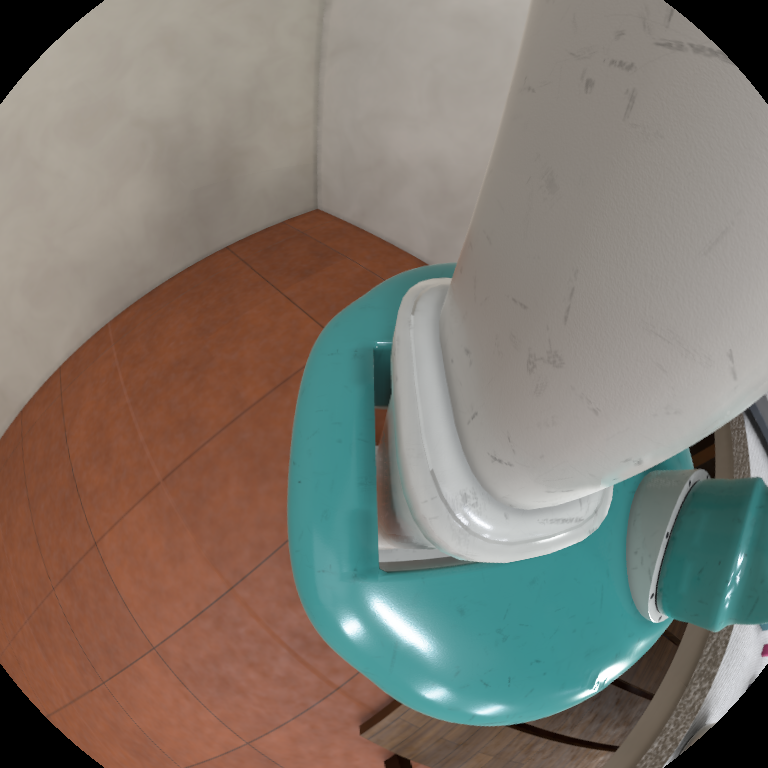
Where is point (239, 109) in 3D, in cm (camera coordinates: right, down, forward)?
(-90.5, -171.9, 102.9)

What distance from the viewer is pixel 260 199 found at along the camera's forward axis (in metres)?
1.689

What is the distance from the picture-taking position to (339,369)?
0.758 feet

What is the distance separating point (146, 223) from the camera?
1.137 metres

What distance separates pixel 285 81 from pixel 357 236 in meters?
1.346

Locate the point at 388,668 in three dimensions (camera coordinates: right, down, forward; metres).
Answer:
(0.003, 0.181, 0.118)

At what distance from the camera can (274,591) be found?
750mm

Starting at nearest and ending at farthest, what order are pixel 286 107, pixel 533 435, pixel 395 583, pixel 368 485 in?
1. pixel 533 435
2. pixel 395 583
3. pixel 368 485
4. pixel 286 107

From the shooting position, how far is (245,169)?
1416 millimetres

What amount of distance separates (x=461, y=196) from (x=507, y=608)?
169.3cm

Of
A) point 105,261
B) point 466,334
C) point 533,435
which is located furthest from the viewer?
point 105,261

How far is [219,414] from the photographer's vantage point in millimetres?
1078

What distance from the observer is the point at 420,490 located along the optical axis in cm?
10.6

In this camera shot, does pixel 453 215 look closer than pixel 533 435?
No

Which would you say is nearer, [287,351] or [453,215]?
[287,351]

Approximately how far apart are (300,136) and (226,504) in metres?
2.359

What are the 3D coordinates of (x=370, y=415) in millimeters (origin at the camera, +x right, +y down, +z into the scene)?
(-10, 23, 210)

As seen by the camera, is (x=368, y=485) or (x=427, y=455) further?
(x=368, y=485)

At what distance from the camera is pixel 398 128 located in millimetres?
1207

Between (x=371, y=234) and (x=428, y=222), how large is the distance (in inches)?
21.34

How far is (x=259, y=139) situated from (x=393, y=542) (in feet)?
7.429

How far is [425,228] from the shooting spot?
1.611m

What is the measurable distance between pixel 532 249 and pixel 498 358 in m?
0.034
